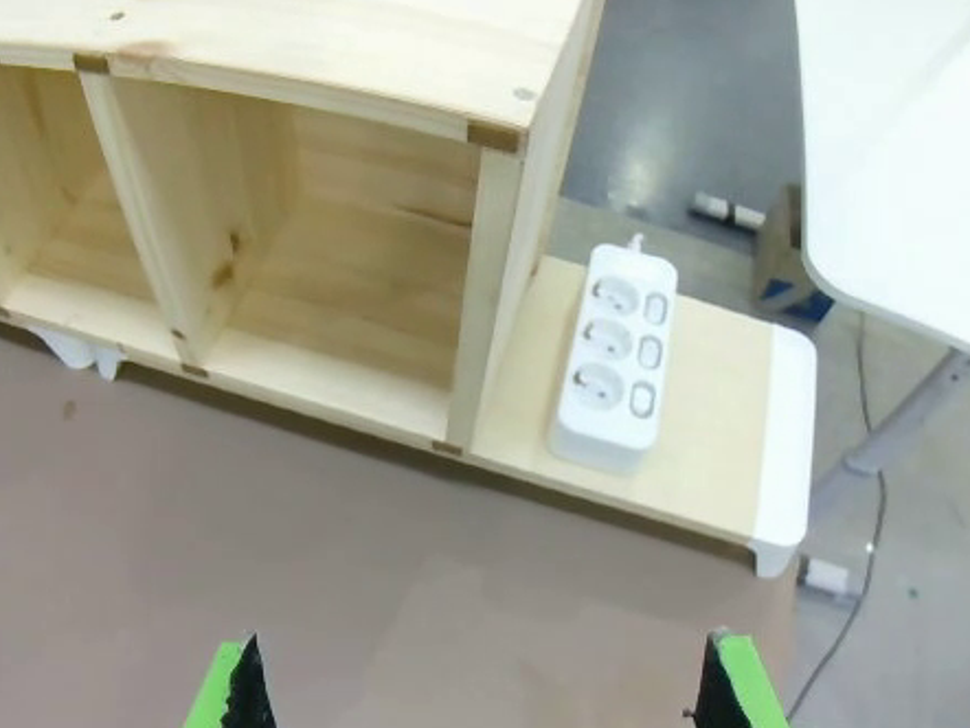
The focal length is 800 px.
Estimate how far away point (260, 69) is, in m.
0.297
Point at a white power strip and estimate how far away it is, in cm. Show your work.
Location: (606, 424)
Opposite edges: (572, 342), (665, 361)
Apparent size = √((665 − 572)² + (361 − 342)²) = 95 px
Physical size ≈ 6.7 cm
Depth = focal length × physical size / apparent size = 800 × 6.7 / 95 = 56.4 cm
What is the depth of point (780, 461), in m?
0.564
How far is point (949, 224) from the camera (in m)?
0.825
